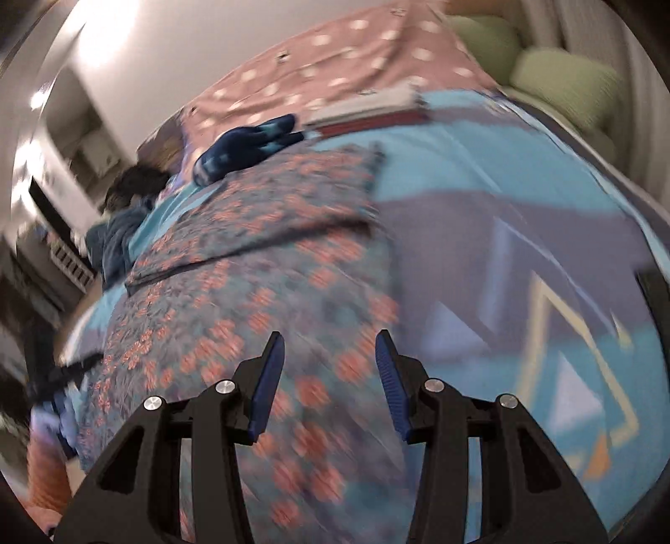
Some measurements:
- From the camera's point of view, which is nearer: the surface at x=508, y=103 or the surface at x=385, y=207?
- The surface at x=385, y=207.
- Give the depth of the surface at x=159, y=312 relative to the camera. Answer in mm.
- 261 mm.
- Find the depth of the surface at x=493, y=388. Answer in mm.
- 105 mm.
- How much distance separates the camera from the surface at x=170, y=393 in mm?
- 160 mm.
